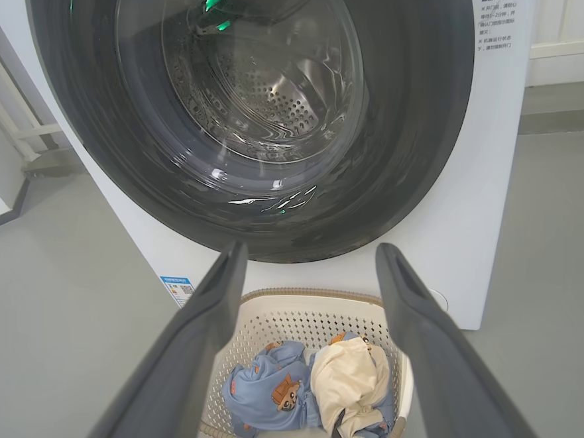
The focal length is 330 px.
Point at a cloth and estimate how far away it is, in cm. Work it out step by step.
Location: (350, 367)
Edges: (313, 391), (389, 383)
Span in the image = √((389 - 313)² + (391 - 383)²) = 76 px
Real span ≈ 11.1 cm
Distance from the camera = focal length × real span / span in the image = 330 × 11.1 / 76 = 48.2 cm
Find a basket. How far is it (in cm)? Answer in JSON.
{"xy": [303, 316], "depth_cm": 57.3}
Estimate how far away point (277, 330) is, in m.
0.60
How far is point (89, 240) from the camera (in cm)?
113.5
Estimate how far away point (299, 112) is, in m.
0.43
